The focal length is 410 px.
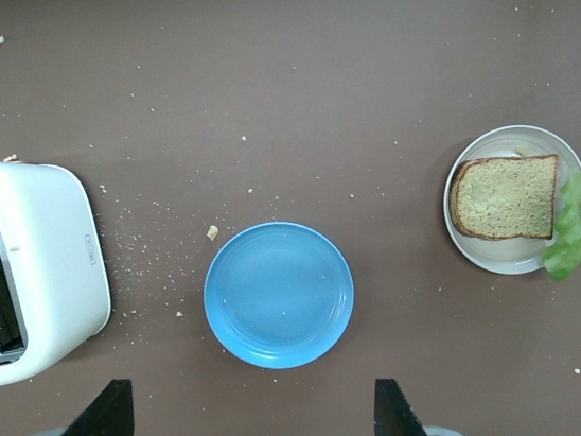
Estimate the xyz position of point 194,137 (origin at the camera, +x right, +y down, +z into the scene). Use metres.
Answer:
(-0.127, -0.106, 0.541)

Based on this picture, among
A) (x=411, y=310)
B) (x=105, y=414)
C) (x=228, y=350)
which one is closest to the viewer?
(x=105, y=414)

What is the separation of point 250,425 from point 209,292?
0.681 feet

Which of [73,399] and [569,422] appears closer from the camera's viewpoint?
[73,399]

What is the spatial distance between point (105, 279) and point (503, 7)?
24.99 inches

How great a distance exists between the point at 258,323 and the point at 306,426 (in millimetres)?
170

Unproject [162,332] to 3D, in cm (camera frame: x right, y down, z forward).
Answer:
(-17.6, 15.8, 55.5)

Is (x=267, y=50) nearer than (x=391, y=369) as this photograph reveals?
Yes

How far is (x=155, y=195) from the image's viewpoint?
54.2 centimetres

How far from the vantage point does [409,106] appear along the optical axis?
1.826 ft

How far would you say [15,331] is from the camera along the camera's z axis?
399 mm

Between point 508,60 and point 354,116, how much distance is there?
22.1 cm

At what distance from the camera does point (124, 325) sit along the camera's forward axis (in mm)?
550

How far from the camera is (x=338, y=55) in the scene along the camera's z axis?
0.547 metres

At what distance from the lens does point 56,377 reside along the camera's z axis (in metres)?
0.549

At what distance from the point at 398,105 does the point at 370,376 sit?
14.79 inches

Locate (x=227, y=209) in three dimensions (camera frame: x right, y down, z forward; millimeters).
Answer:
(-85, -11, 550)

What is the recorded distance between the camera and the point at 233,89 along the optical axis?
541 millimetres

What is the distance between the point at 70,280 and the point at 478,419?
1.908 feet

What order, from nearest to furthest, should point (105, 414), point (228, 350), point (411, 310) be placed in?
point (105, 414) < point (228, 350) < point (411, 310)

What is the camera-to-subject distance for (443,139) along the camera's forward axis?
22.13 inches

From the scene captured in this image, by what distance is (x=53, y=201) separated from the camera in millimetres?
437

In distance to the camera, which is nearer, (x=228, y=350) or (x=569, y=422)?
(x=228, y=350)
